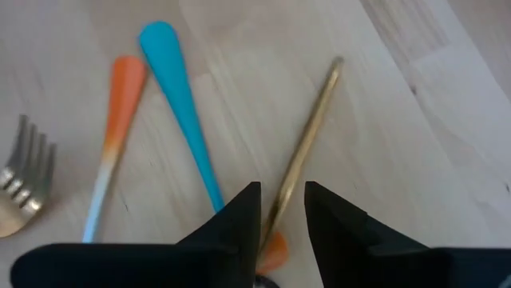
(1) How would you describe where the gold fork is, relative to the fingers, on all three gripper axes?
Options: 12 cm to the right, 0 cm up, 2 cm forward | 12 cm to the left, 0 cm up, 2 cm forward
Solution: 12 cm to the left, 0 cm up, 2 cm forward
